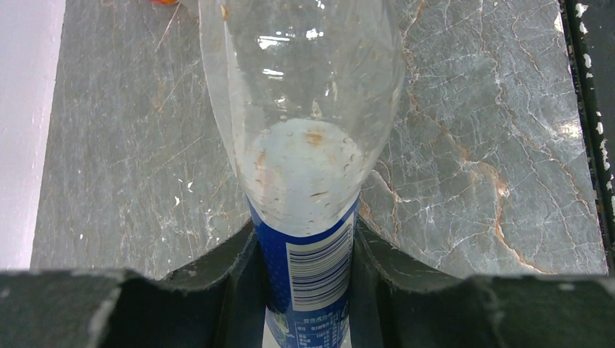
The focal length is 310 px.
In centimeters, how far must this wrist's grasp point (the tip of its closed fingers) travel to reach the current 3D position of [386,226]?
9.6

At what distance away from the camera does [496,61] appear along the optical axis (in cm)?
20.6

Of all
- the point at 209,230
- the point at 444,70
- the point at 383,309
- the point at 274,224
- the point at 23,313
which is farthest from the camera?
the point at 209,230

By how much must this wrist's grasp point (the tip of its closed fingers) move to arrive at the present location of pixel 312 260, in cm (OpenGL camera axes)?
(0.2, -0.6, 5.9)

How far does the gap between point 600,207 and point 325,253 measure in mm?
173

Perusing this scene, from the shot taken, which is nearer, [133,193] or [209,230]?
[209,230]

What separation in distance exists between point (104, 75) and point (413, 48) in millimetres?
456

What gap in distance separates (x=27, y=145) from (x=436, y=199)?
2.161 ft

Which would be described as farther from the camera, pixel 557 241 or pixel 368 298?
pixel 557 241

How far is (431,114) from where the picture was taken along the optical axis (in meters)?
0.222

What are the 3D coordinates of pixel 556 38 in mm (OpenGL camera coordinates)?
(150, 84, -191)

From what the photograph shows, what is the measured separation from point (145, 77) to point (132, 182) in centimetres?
13.8

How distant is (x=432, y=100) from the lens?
222 mm

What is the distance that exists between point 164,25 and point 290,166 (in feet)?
1.389

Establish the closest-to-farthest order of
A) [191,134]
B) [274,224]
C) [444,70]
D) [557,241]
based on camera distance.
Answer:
[274,224]
[557,241]
[444,70]
[191,134]

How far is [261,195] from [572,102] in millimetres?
199

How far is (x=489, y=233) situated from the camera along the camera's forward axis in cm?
19.4

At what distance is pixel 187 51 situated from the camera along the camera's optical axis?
14.65 inches

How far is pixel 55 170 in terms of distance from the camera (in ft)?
1.634

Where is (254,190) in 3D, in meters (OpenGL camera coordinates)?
(-0.016, -0.004, -0.085)

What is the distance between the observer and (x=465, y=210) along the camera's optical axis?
20.2 centimetres

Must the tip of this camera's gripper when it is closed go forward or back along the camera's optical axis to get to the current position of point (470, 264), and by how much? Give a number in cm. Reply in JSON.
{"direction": "forward", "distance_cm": 4.7}

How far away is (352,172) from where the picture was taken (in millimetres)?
84

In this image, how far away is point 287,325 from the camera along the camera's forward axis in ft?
0.367

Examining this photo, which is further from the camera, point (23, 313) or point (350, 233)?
point (350, 233)

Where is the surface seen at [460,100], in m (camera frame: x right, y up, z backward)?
(0.101, 0.051, -0.214)

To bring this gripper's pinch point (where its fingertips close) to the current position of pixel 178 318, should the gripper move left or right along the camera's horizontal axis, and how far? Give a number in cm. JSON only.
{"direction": "left", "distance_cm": 1.8}
